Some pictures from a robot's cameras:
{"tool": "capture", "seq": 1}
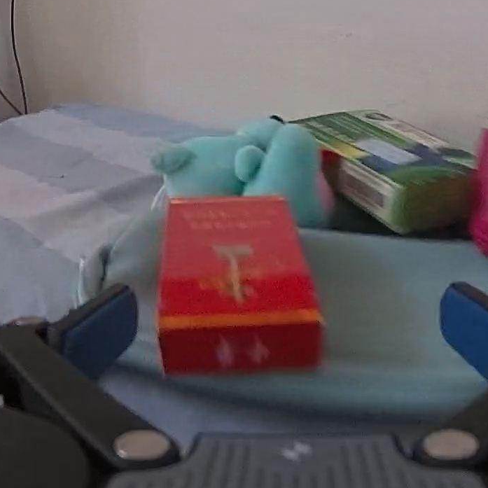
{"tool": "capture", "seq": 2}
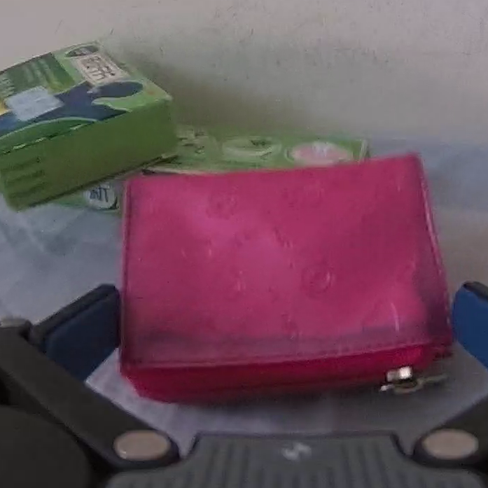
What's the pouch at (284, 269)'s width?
8.6 centimeters
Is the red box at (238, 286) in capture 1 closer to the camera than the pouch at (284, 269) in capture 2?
Nope
